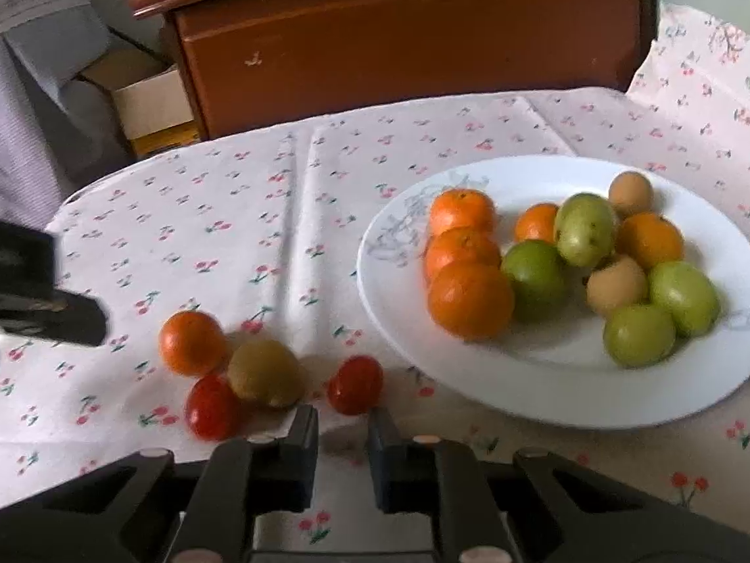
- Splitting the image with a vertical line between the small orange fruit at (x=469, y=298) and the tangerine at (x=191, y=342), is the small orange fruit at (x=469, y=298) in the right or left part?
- right
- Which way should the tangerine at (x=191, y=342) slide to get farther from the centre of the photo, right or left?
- left
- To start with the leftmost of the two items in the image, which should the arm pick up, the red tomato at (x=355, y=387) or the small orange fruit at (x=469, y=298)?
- the red tomato
